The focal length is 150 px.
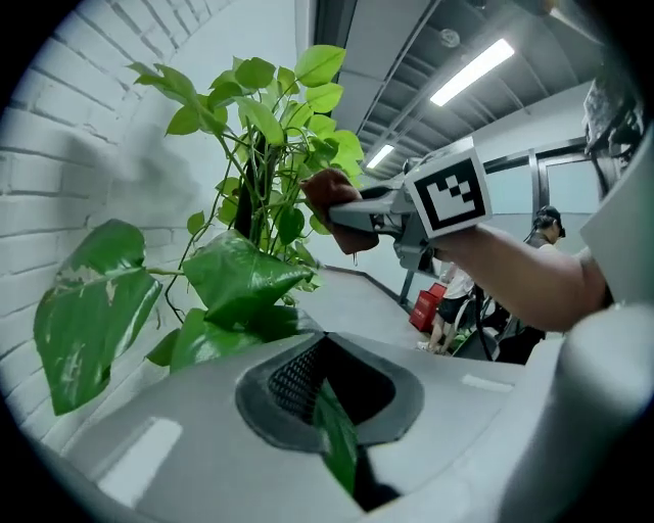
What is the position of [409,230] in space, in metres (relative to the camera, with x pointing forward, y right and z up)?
(0.154, 0.089, 0.029)

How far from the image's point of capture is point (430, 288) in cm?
234.4

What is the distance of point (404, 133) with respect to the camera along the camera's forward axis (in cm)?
225.4

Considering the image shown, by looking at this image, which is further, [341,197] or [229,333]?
[341,197]

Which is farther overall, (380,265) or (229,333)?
(380,265)

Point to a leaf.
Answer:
(334,441)

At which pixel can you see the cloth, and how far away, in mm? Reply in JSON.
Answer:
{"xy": [332, 199], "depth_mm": 205}

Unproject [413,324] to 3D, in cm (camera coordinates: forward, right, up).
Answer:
(223.3, 141.7, -111.5)

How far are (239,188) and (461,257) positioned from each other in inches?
18.77

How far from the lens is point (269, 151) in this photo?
1.117 feet

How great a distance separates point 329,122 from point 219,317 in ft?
1.84

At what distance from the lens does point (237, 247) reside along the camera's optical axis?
165mm

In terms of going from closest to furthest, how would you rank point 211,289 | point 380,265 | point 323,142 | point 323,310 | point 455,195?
point 455,195 < point 211,289 < point 323,142 < point 323,310 < point 380,265

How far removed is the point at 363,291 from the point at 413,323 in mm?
1330

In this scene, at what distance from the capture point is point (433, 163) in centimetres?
9.9

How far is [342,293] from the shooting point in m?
3.01

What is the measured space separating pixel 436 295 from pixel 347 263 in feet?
8.87

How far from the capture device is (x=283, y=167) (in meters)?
0.42

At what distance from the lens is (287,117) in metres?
0.41
